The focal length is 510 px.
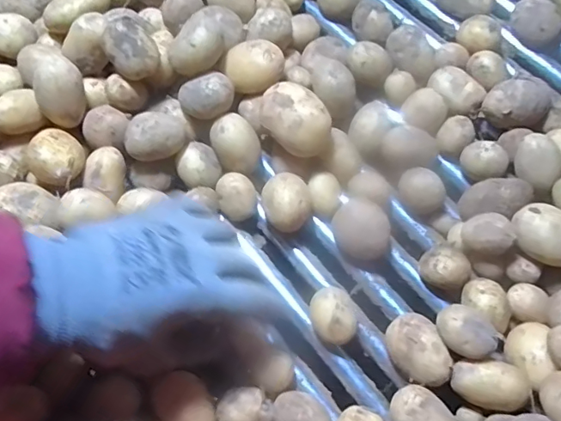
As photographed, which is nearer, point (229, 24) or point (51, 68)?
point (51, 68)

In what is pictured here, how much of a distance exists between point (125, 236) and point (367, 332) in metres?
0.20

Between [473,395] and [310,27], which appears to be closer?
[473,395]

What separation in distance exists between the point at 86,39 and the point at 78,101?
5.2 cm

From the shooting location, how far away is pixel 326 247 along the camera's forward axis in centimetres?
42.7

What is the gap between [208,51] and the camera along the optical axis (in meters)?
0.41

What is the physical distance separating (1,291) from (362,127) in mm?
303

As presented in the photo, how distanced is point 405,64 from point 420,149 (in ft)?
0.31

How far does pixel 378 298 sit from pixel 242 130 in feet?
0.58

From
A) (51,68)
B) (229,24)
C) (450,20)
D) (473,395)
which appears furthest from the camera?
(450,20)

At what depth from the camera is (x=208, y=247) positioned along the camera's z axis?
0.32 meters

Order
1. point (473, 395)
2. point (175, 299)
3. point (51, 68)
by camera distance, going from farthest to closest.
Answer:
1. point (51, 68)
2. point (473, 395)
3. point (175, 299)

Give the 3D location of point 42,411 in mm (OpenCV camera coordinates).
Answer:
(-153, 130, 328)

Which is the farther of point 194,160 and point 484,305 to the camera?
point 194,160

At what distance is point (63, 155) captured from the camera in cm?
38.9

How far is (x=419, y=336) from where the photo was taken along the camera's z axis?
35.4 centimetres

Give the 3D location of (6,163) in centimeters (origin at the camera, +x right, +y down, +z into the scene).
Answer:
(-21.4, -3.7, 39.8)

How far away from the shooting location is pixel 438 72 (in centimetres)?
46.1

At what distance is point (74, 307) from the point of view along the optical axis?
0.26 m

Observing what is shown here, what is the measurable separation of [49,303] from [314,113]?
231 mm

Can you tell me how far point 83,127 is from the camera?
42.6cm

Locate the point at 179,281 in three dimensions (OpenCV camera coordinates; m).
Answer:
(-0.057, 0.040, 0.286)

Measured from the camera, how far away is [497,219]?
0.38m
